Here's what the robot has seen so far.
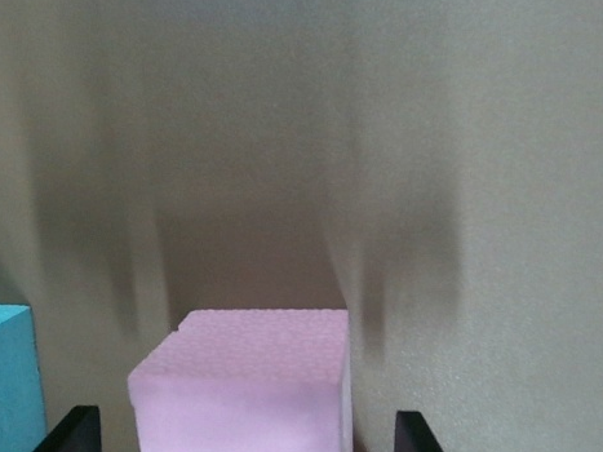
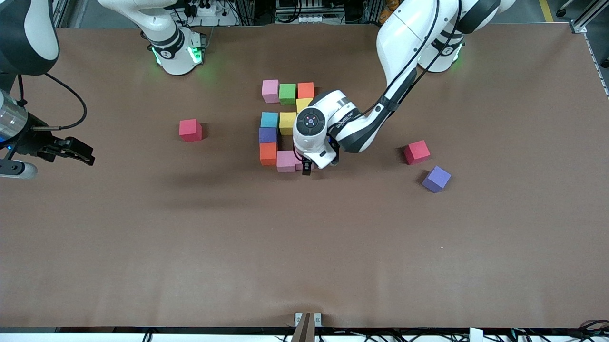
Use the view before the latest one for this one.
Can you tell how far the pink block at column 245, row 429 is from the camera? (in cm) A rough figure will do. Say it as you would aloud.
Thirteen centimetres
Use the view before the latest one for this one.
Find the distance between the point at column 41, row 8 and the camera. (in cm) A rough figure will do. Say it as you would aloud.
Eighteen centimetres
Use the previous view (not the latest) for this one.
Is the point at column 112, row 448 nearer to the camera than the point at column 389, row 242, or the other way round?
The point at column 389, row 242
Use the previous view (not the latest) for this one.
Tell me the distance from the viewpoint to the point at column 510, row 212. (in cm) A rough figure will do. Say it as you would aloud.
Seventeen centimetres
